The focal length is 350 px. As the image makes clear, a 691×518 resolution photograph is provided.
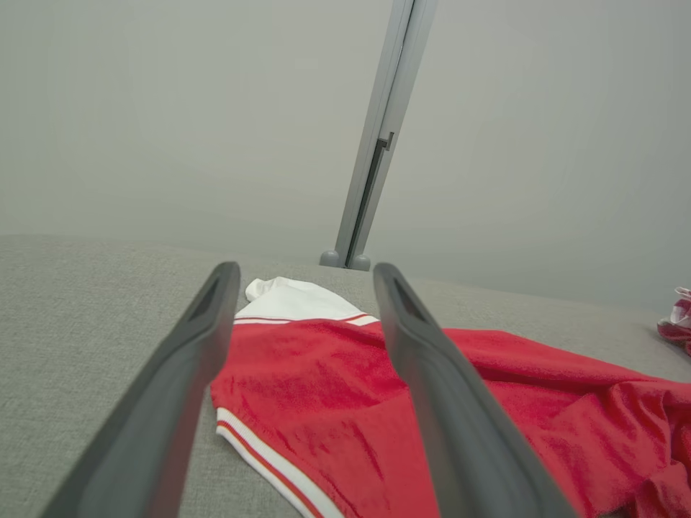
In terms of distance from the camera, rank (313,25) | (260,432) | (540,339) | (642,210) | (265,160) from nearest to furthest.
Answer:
(260,432)
(540,339)
(313,25)
(265,160)
(642,210)

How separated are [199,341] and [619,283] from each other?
1.057 meters

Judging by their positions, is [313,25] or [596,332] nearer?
[596,332]

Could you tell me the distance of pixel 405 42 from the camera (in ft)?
1.981

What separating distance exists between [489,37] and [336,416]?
66.4cm

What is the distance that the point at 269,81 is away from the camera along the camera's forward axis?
606mm

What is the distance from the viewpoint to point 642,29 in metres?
0.617

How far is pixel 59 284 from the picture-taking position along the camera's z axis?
0.316 metres

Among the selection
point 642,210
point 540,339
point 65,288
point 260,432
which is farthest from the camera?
point 642,210

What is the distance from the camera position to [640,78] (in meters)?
0.657

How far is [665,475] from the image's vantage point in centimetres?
21.1

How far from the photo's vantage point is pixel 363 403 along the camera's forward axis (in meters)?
0.240

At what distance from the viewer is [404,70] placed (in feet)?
2.045

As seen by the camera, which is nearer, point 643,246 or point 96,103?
point 96,103

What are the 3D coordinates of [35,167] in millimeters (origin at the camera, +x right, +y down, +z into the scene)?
(-618, -182, 638)

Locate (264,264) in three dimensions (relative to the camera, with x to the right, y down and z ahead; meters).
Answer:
(-0.102, 0.007, 0.435)

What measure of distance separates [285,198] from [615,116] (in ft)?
2.145

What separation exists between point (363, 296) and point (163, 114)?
51.5 cm

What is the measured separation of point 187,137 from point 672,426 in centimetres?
73.8

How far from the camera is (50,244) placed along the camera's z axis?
1.277 feet

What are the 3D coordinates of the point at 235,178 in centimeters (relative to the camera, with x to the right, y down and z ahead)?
(-22.0, -16.0, 68.5)

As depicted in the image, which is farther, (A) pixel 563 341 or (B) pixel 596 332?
(B) pixel 596 332

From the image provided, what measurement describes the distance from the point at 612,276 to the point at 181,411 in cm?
103.9
